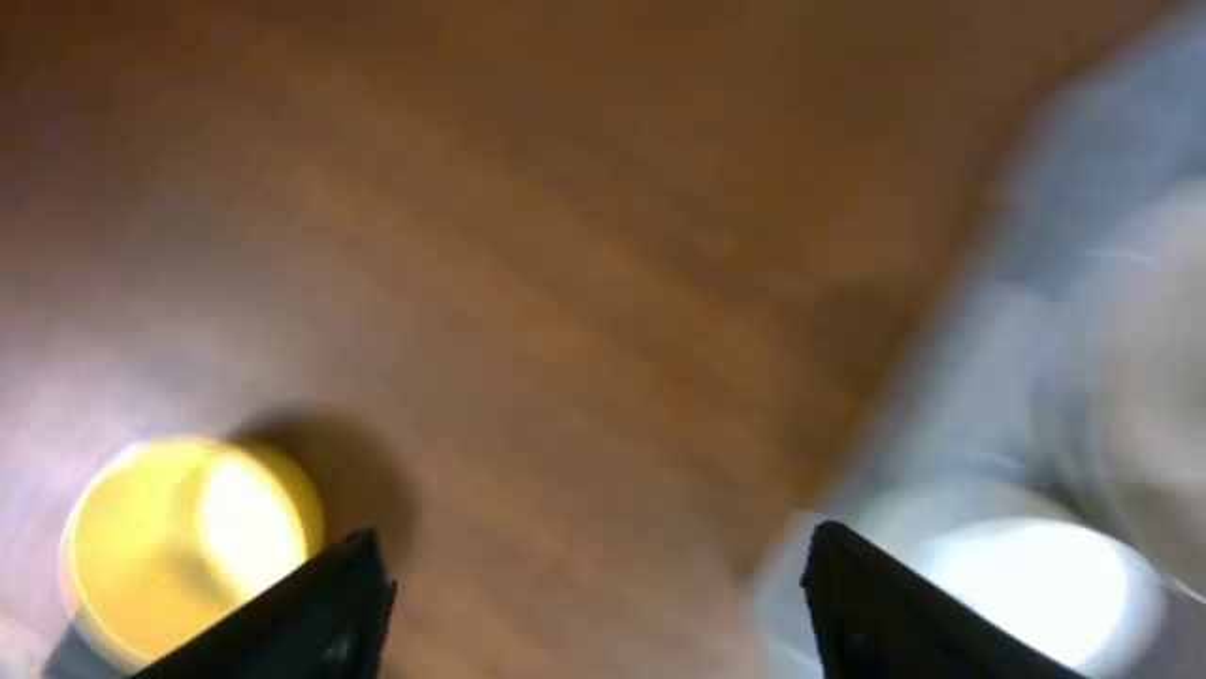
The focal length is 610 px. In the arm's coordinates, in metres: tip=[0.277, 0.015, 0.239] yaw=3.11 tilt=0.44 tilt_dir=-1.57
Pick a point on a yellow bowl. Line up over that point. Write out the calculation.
Yellow bowl: pixel (195, 525)
Where the gripper would land: (609, 393)
Error right in the picture ≈ -0.241 m
Error up in the picture ≈ -0.080 m
Picture right, in the arm's axes = (cos(yaw), sin(yaw)) = (cos(3.11), sin(3.11)) = (-1.000, 0.032)
Picture up, in the arm's axes = (-sin(yaw), cos(yaw)) = (-0.032, -1.000)
Move = error right × picture right + error up × picture up = -0.241 × (-1.000, 0.032) + (-0.080) × (-0.032, -1.000) = (0.244, 0.072) m
Target = tip + move = (0.277, 0.015) + (0.244, 0.072) = (0.521, 0.087) m
Distance to move = √(0.244² + 0.072²) = 0.254 m
Lined up to begin with (within 0.02 m)? 0.254 ≥ 0.02, so no
